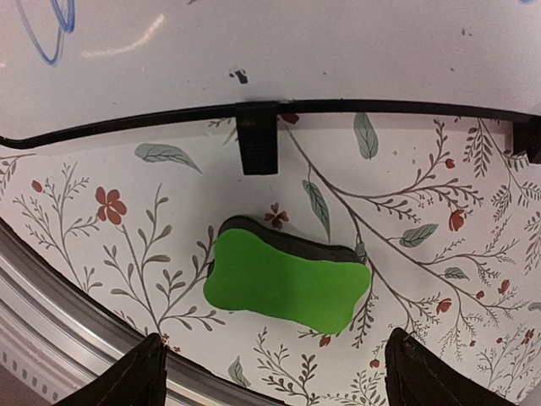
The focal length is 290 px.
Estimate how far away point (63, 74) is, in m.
0.073
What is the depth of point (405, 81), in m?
0.087
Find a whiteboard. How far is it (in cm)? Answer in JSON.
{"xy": [102, 59], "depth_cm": 7.2}
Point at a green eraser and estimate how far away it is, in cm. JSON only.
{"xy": [269, 272], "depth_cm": 11.5}
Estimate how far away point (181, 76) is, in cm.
8.2
